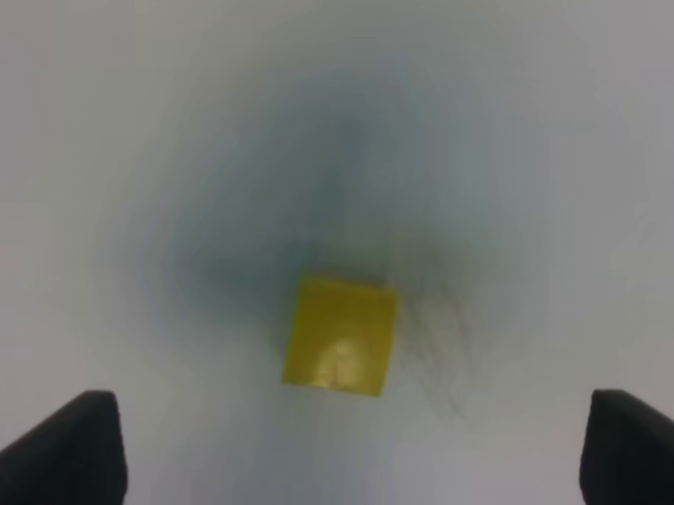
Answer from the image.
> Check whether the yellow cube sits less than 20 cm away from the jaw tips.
yes
